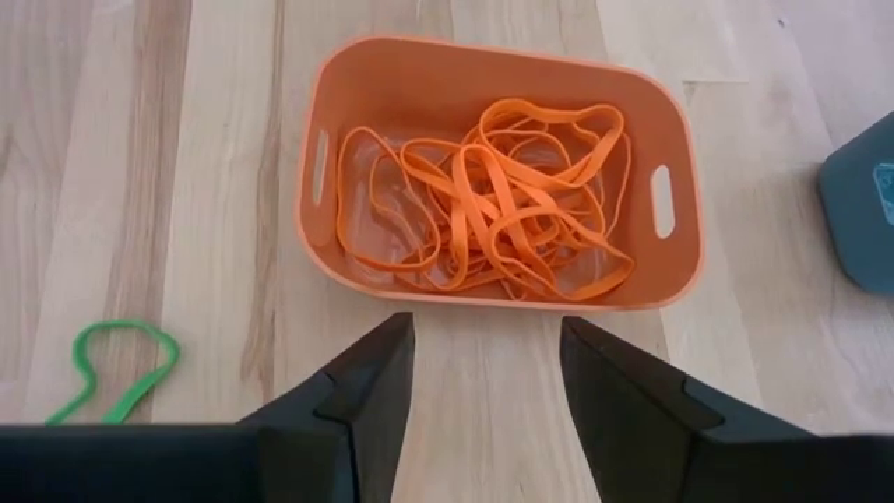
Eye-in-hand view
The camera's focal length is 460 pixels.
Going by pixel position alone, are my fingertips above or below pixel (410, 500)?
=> Above
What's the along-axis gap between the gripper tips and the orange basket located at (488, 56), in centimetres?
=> 11 cm
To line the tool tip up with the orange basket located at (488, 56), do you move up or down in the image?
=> Up
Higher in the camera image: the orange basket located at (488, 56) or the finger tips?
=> The orange basket located at (488, 56)
